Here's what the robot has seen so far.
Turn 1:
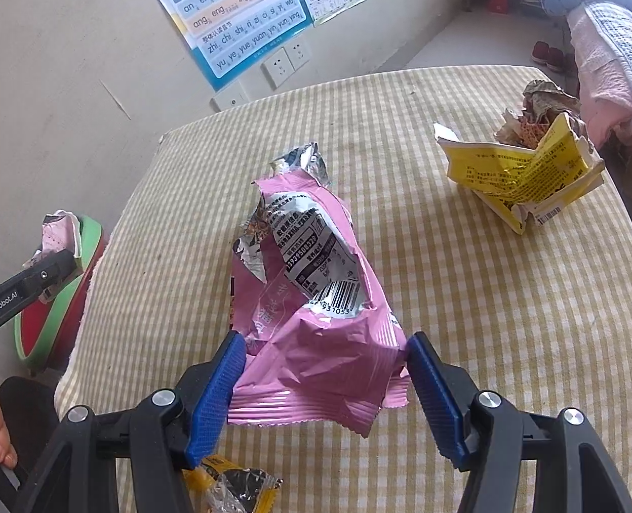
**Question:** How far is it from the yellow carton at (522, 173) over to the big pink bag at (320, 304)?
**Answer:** Around 14.5 cm

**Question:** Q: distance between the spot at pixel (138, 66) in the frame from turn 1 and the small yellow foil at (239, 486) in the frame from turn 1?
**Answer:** Around 68.0 cm

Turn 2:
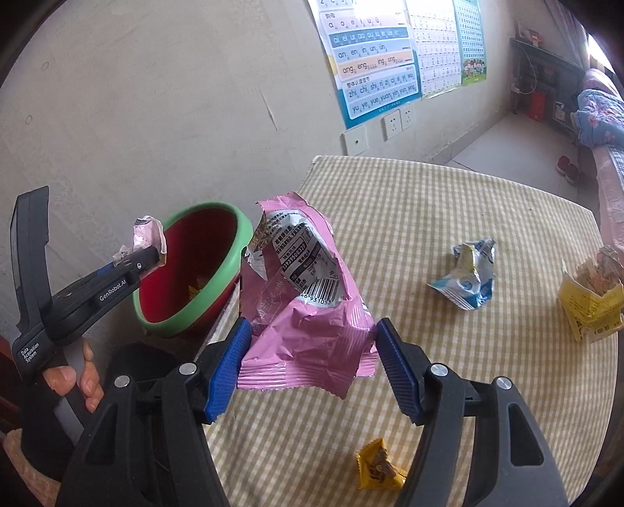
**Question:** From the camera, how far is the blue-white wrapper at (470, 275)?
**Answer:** Around 18.9 cm

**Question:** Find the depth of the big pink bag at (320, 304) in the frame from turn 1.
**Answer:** Around 12.1 cm

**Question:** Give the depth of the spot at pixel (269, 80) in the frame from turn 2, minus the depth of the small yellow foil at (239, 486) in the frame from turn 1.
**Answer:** 26.6 cm

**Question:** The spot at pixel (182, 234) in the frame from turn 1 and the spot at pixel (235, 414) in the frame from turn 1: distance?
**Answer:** Around 22.4 cm

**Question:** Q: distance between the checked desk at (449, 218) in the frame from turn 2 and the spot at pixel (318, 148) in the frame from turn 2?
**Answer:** Around 43.7 cm

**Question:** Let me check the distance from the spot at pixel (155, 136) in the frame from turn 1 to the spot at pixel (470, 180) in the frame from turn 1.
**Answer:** Around 62.0 cm

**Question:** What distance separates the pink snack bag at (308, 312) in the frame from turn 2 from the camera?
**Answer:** Around 11.3 cm

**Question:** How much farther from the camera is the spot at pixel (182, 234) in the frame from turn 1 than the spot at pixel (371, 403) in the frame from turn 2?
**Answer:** 10.6 cm

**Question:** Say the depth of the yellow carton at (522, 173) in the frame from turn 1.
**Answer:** Around 15.3 cm

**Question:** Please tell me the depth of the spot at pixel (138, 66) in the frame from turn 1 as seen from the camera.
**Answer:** Around 46.1 cm

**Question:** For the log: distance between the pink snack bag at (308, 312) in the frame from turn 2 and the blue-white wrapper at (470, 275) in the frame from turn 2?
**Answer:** Around 16.8 cm

